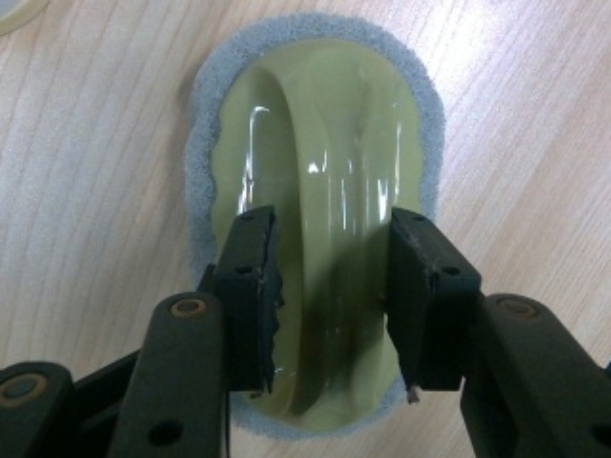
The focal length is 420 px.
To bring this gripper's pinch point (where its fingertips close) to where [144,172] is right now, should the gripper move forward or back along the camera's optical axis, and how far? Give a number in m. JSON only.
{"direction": "forward", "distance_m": 0.026}

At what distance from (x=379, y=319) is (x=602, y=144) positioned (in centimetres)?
12.6

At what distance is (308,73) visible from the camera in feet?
0.307

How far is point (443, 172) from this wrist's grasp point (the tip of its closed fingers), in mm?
67

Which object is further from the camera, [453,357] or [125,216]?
[125,216]

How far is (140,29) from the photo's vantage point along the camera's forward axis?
13.1 cm

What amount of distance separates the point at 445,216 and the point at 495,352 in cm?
9.8

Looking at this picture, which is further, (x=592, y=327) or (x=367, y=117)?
(x=592, y=327)

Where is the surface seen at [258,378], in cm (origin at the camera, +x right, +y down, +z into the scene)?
(-0.9, 2.8, 7.8)

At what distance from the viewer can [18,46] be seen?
0.416 feet

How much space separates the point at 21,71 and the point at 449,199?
0.500ft

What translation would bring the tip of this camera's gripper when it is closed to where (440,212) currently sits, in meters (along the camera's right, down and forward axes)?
(0.045, -0.014, 0.043)

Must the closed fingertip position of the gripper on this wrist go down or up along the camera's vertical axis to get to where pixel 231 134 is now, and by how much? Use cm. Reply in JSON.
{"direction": "up", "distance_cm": 3.2}

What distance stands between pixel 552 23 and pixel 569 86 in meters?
0.023

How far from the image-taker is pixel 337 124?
0.094 meters

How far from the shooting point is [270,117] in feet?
0.327

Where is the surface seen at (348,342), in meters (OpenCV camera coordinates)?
(0.010, 0.027, 0.098)

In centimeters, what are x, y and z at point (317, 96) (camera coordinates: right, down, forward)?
(0.3, -3.0, 9.4)

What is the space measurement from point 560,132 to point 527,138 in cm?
1.3

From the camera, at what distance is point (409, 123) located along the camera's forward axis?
0.112m

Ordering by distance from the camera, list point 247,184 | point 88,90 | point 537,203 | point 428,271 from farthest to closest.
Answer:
1. point 537,203
2. point 88,90
3. point 247,184
4. point 428,271

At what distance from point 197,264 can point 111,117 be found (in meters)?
0.057

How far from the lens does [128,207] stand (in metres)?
0.141

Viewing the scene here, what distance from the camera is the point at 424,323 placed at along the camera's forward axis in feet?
0.254

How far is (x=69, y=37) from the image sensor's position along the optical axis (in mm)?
128

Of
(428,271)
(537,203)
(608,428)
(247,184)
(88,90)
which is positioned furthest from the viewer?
(537,203)

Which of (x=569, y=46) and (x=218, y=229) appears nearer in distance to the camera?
(x=218, y=229)
